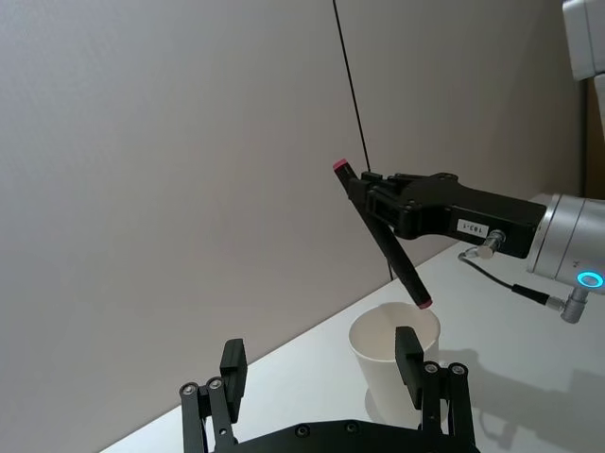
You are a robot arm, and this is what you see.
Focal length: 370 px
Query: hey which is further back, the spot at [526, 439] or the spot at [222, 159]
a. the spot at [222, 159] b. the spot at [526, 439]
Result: a
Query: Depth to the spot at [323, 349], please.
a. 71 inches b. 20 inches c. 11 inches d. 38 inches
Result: b
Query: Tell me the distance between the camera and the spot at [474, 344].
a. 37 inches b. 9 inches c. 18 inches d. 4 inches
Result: c
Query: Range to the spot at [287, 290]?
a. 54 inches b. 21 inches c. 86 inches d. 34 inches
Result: b
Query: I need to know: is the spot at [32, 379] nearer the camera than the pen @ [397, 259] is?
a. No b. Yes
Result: a
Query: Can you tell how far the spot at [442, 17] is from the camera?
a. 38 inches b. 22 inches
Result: b
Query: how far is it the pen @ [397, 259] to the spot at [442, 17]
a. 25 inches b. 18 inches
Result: b
